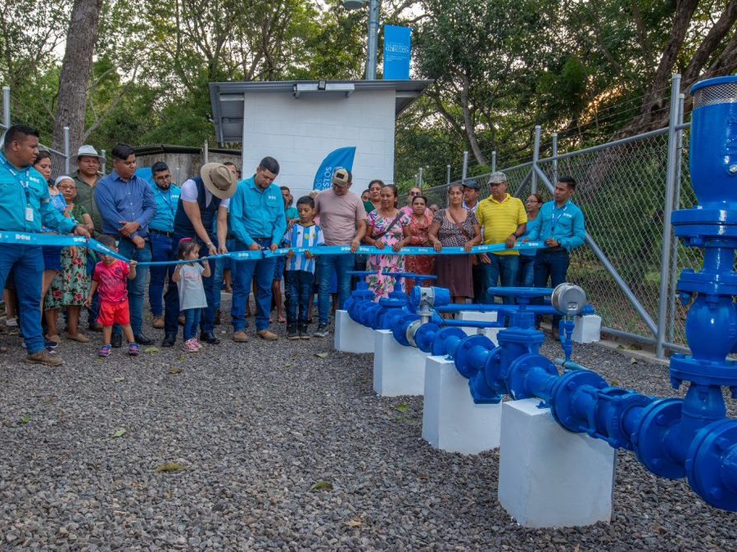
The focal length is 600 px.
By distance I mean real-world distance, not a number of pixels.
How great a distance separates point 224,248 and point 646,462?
16.7 ft

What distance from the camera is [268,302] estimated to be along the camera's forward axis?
6982 millimetres

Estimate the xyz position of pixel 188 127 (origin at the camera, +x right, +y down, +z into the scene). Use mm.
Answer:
(-7789, -6418, 25655)

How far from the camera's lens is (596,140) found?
14.4m

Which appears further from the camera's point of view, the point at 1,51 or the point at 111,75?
the point at 111,75

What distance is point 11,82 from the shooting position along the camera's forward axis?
22.8 metres

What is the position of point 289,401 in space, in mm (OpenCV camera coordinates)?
(-610, 965, 4588)

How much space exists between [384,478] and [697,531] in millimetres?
1473

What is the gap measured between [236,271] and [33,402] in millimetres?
2794

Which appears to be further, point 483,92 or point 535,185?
point 483,92

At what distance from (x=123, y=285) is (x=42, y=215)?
986 millimetres

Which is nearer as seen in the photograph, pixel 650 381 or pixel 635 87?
pixel 650 381

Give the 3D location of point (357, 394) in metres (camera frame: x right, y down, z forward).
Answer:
(-0.09, 0.96, 4.84)

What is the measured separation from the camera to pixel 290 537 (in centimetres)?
255

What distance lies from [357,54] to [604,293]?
21838mm

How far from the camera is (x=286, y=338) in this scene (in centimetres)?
704

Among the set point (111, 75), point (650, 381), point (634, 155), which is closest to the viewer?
point (650, 381)

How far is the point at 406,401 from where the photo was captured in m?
4.67

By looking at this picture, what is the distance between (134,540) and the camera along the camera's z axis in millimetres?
2447

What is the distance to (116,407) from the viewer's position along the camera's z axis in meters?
4.22

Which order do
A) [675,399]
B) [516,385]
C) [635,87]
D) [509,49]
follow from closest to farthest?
[675,399]
[516,385]
[635,87]
[509,49]

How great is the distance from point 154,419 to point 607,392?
115 inches

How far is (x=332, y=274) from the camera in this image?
7361 mm
